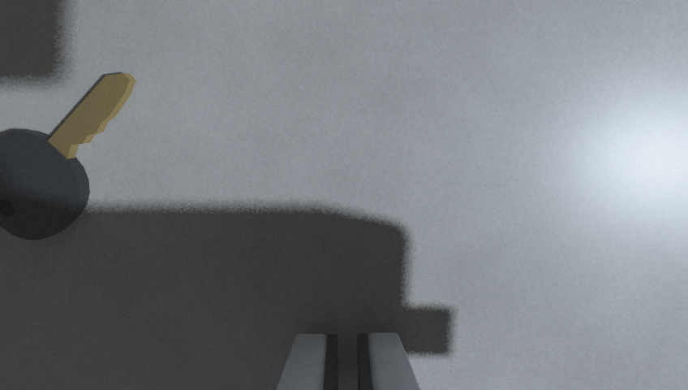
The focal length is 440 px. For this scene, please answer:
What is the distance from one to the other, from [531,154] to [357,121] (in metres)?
0.038

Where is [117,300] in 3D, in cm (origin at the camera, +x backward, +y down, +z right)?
(-10.6, 2.5, -5.4)

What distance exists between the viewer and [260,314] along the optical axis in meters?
0.105

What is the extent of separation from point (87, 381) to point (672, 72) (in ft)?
0.495

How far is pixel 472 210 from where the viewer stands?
3.84 inches

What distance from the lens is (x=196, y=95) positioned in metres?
0.095

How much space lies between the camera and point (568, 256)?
0.324ft

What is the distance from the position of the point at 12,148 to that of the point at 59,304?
38 mm

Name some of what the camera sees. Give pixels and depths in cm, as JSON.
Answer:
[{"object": "key", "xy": [54, 165], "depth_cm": 9.6}]

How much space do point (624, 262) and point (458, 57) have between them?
0.059 meters

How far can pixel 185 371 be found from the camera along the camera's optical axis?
0.109m

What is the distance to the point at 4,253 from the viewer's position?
10.5 centimetres

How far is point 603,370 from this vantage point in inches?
4.09

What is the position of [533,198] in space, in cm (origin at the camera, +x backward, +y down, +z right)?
(-9.7, 0.1, 4.1)

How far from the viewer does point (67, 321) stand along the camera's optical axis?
107 mm
